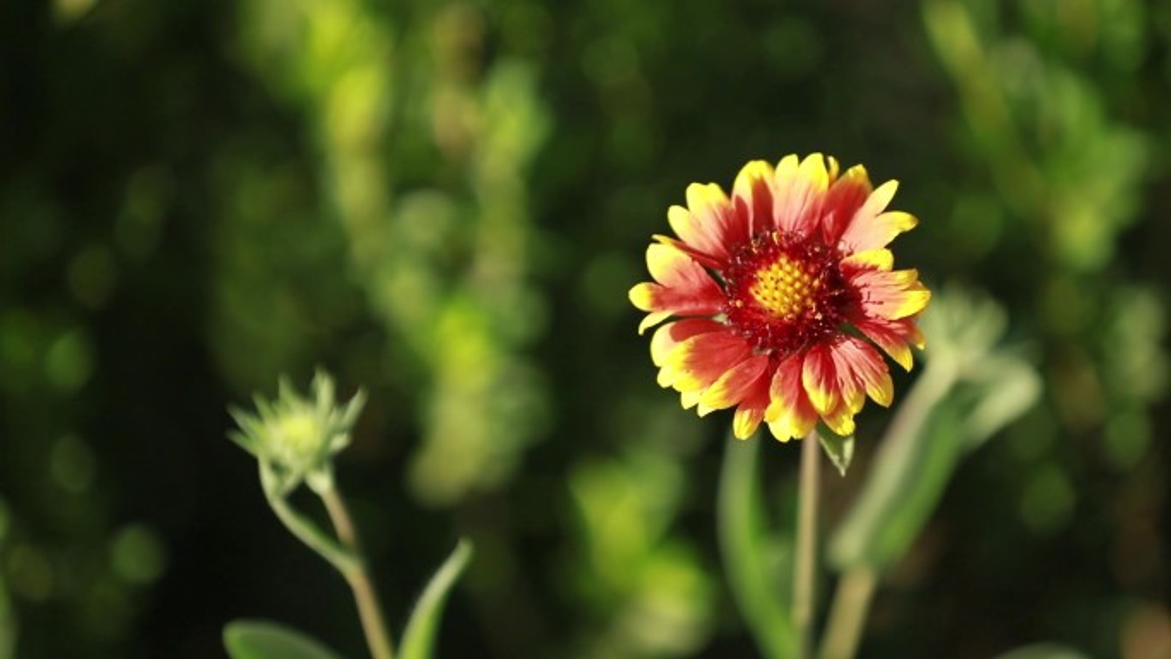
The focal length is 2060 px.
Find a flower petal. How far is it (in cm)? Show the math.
Pixel: (675, 288)
Endpoints: (632, 288), (723, 293)
Size in pixels = √((723 − 632)² + (293 − 288)²) = 91 px
Physical size ≈ 1.6 cm
Distance from the camera = focal length × physical size / size in pixels = 2060 × 1.6 / 91 = 36.2 cm
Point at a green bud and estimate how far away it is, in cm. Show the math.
Pixel: (298, 435)
Endpoints: (257, 459), (363, 394)
Size in pixels = √((363 − 257)² + (459 − 394)²) = 124 px
Physical size ≈ 2.4 cm
Distance from the camera = focal length × physical size / size in pixels = 2060 × 2.4 / 124 = 39.9 cm
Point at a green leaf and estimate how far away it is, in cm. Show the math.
Pixel: (903, 480)
Endpoints: (858, 565), (949, 379)
Size in pixels = √((949 − 858)² + (565 − 379)²) = 207 px
Physical size ≈ 4.7 cm
Distance from the camera = focal length × physical size / size in pixels = 2060 × 4.7 / 207 = 46.8 cm
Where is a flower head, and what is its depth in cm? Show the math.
Pixel: (781, 298)
Endpoints: (675, 387), (894, 192)
Size in pixels = √((894 − 675)² + (387 − 192)²) = 293 px
Physical size ≈ 5.2 cm
Distance from the camera = focal length × physical size / size in pixels = 2060 × 5.2 / 293 = 36.6 cm
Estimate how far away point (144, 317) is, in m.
0.613
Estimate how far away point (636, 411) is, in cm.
58.7
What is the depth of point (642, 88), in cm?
59.7
